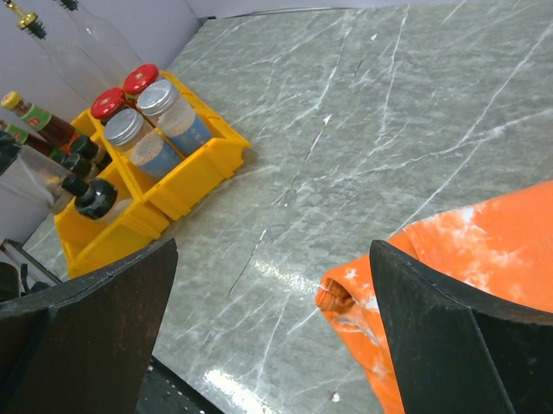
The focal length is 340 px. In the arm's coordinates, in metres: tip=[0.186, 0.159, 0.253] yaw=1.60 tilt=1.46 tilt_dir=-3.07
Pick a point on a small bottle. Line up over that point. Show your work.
Small bottle: pixel (162, 103)
Going straight down, the gripper lands at: (372, 345)
Error right in the picture ≈ -0.218 m
Error up in the picture ≈ 0.303 m
Picture right, in the arm's axes = (cos(yaw), sin(yaw)) = (cos(1.60), sin(1.60)) = (-0.029, 1.000)
Picture up, in the arm's axes = (-sin(yaw), cos(yaw)) = (-1.000, -0.029)
Move = error right * picture right + error up * picture up = -0.218 * (-0.029, 1.000) + 0.303 * (-1.000, -0.029) = (-0.297, -0.227) m
Target = tip + move = (0.186, 0.159) + (-0.297, -0.227) = (-0.111, -0.068) m
Distance to move = sqrt((-0.297)^2 + (-0.227)^2) = 0.374 m
Lined up already (within 0.02 m)? 0.374 >= 0.02, so no
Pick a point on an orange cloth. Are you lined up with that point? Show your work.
Orange cloth: pixel (492, 245)
Going straight down, the gripper lands at: (372, 345)
Error right in the picture ≈ 0.126 m
Error up in the picture ≈ 0.074 m
Picture right, in the arm's axes = (cos(yaw), sin(yaw)) = (cos(1.60), sin(1.60)) = (-0.029, 1.000)
Picture up, in the arm's axes = (-sin(yaw), cos(yaw)) = (-1.000, -0.029)
Move = error right * picture right + error up * picture up = 0.126 * (-0.029, 1.000) + 0.074 * (-1.000, -0.029) = (-0.078, 0.124) m
Target = tip + move = (0.186, 0.159) + (-0.078, 0.124) = (0.108, 0.283) m
Distance to move = sqrt((-0.078)^2 + 0.124^2) = 0.146 m
Lined up (within 0.02 m)? 0.146 >= 0.02, so no
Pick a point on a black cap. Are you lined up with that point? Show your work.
Black cap: pixel (72, 183)
Going straight down, the gripper lands at: (372, 345)
Error right in the picture ≈ -0.339 m
Error up in the picture ≈ 0.200 m
Picture right, in the arm's axes = (cos(yaw), sin(yaw)) = (cos(1.60), sin(1.60)) = (-0.029, 1.000)
Picture up, in the arm's axes = (-sin(yaw), cos(yaw)) = (-1.000, -0.029)
Move = error right * picture right + error up * picture up = -0.339 * (-0.029, 1.000) + 0.200 * (-1.000, -0.029) = (-0.190, -0.345) m
Target = tip + move = (0.186, 0.159) + (-0.190, -0.345) = (-0.004, -0.186) m
Distance to move = sqrt((-0.190)^2 + (-0.345)^2) = 0.394 m
Lined up (within 0.02 m)? 0.394 >= 0.02, so no
